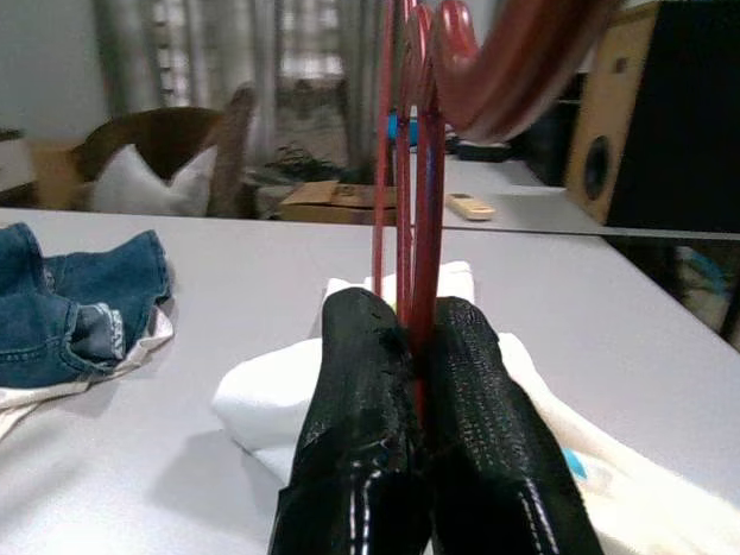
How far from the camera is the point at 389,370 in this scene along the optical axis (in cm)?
6.8

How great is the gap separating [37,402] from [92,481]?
0.348 feet

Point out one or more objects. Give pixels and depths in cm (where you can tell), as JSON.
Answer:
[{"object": "remote", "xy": [469, 206], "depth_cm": 84.2}, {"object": "cardboard box", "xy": [328, 201]}]

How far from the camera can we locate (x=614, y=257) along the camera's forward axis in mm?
687

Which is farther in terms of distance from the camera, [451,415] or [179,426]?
[179,426]

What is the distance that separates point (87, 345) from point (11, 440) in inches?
3.17

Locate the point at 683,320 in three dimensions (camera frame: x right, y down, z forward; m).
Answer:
(0.342, 0.047, 0.527)

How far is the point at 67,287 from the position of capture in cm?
49.2

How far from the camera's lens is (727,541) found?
234 mm

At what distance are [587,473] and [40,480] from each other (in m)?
0.331

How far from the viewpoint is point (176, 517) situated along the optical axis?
0.288 m

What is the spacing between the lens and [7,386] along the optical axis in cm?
36.8

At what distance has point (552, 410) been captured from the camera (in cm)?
30.2

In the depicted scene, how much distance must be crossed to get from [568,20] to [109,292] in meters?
0.541

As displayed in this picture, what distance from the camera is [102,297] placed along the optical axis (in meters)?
0.493

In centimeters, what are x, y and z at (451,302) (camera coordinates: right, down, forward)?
(1.4, 0.4, 8.4)

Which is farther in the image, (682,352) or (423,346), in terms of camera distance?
(682,352)

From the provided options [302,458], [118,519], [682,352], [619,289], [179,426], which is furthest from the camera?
[619,289]
